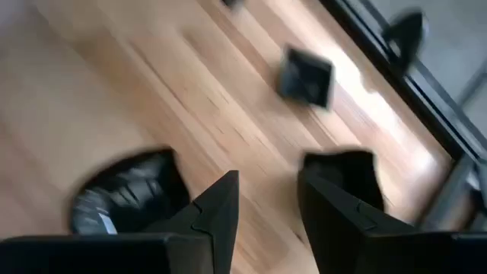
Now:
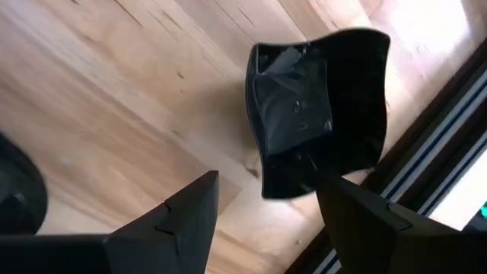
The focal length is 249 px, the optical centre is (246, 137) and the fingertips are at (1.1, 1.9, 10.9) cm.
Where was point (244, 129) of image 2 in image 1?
[294, 204]
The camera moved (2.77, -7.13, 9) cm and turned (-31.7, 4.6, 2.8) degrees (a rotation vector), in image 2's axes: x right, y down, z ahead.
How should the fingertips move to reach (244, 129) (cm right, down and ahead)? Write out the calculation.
Match in image 1: (294, 204)
Lens distortion: small
Corrected for the turn = (294, 204) rotated by (31.7, -4.6, -2.8) degrees = (273, 61)
Shift in y = 61 − 129 = -68 px
Pixels from centre = 61 − 137 = -76 px
Depth = (focal length × move down − pixels from centre × move ahead) / shift = (249 × (-7.13) − (-76) × 9) / (-68) = (-1775.37 − (-684)) / (-68) = -1091.37 / (-68) = 16.0 cm
Right of the camera = (x − centre x) × depth / focal length = (244 − 246) × 16.0 / 249 = -0.1 cm
Down from the camera = (y − centre y) × depth / focal length = (129 − 137) × 16.0 / 249 = -0.5 cm
Offset = (right, down, depth) − fingertips = (-0.1, -0.5, 16.0) − (1.1, 1.9, 10.9) = (-1.2, -2.4, 5.1) cm
Would the fingertips close on that exact spot? no
